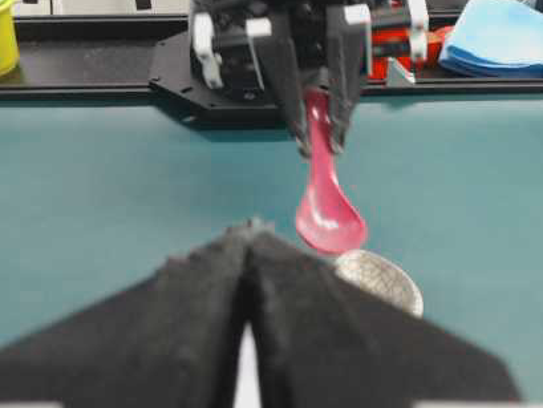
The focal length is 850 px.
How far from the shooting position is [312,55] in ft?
1.59

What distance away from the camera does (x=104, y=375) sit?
0.07 metres

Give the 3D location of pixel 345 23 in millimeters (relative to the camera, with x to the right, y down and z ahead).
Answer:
(39, -96, 453)

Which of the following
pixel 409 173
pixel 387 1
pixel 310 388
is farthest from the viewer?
pixel 409 173

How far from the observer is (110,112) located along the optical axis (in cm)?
73.6

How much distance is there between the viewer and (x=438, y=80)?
785mm

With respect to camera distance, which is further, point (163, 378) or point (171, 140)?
point (171, 140)

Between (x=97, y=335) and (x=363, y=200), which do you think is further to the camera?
(x=363, y=200)

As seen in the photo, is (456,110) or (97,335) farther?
(456,110)

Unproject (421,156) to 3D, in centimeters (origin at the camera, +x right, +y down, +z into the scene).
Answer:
(12.0, -3.8, 68.6)

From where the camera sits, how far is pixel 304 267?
0.322 feet

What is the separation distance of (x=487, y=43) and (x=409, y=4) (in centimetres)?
37.0

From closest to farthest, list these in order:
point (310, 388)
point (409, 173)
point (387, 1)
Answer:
point (310, 388) → point (387, 1) → point (409, 173)

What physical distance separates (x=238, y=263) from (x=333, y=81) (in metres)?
0.36

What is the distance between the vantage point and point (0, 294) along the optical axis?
1.761 feet

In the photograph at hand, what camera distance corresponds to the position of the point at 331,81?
45.7 cm

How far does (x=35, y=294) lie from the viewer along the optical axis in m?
0.54

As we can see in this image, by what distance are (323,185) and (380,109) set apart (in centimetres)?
30.0

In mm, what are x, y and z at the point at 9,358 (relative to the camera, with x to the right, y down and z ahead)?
(-22, 13, 69)

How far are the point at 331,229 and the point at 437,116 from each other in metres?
0.31

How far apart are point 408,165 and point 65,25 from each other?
398mm

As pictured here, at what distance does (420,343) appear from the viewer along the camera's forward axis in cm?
7.4

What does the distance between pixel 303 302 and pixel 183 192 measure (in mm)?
558
